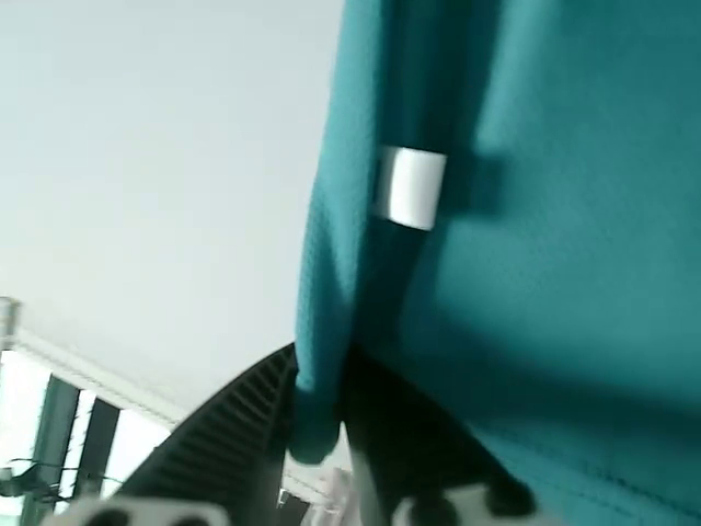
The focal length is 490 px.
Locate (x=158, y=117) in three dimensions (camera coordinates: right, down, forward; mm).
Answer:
(-221, -170, 575)

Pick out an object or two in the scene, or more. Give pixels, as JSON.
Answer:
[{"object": "small white label", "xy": [412, 187]}]

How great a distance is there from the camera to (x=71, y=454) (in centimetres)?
87.8

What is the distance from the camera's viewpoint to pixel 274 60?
0.523m

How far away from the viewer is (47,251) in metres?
0.640

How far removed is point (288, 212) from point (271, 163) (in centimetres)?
5.9

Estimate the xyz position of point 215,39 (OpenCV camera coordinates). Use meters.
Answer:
(-0.143, -0.239, 0.530)

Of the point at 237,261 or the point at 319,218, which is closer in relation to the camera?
the point at 319,218

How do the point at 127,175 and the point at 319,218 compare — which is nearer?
the point at 319,218

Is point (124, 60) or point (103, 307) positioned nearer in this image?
point (124, 60)

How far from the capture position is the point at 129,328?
0.658 meters

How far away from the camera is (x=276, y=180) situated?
58.1cm

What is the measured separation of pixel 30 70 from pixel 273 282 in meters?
0.363

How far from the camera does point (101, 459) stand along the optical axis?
0.886 metres

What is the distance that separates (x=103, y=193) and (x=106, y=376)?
0.246m

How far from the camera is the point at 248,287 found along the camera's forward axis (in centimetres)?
62.3

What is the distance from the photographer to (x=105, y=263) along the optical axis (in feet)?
2.102

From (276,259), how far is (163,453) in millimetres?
525
